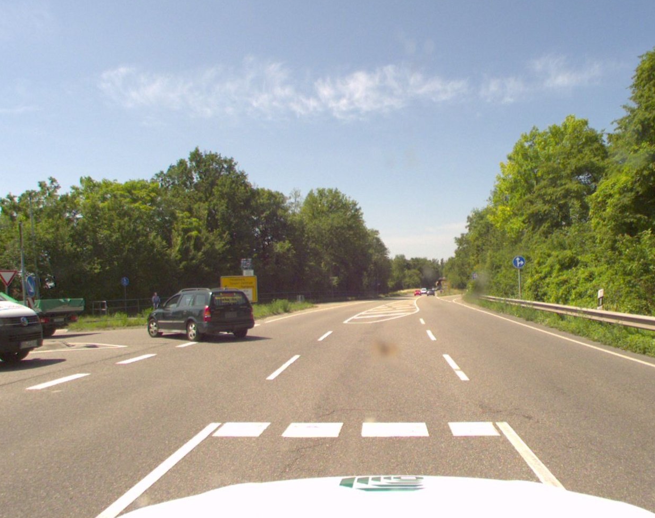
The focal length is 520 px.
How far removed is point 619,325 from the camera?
11.4 meters

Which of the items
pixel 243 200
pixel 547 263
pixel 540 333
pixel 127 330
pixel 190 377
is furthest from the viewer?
pixel 243 200

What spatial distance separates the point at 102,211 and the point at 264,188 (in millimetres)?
22489

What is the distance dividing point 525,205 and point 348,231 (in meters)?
37.8

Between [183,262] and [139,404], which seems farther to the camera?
[183,262]

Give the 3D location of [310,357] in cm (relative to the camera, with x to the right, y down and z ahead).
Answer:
(-31, 205, 1084)

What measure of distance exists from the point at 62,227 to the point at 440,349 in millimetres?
32440

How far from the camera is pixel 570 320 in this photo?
14310 mm

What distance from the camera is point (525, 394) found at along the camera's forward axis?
21.7ft

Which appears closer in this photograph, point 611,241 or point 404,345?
point 404,345

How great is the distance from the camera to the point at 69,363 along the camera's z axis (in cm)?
1103

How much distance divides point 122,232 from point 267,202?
22.7 meters

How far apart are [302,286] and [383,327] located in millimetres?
45130

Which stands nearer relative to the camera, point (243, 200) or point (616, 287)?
point (616, 287)

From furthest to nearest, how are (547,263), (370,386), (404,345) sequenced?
(547,263) → (404,345) → (370,386)

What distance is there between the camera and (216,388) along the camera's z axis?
24.9 ft

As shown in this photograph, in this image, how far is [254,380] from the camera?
8.31 metres

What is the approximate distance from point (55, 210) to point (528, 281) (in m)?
31.9

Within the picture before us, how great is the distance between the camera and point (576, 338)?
519 inches

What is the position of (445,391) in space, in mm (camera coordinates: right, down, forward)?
(1682, 1848, 7074)

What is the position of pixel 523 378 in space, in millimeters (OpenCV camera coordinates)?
(3088, 1844, 7746)

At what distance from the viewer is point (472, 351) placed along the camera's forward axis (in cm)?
1103

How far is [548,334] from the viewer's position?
14.3 m
